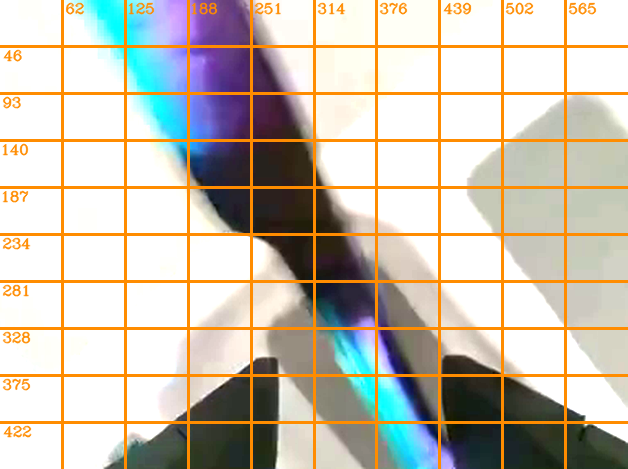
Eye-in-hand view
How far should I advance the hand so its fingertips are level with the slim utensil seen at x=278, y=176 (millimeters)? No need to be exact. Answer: 15 millimeters
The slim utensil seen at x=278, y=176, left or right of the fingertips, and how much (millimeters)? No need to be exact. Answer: 17 millimeters left
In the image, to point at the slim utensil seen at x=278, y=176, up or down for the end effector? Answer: Up
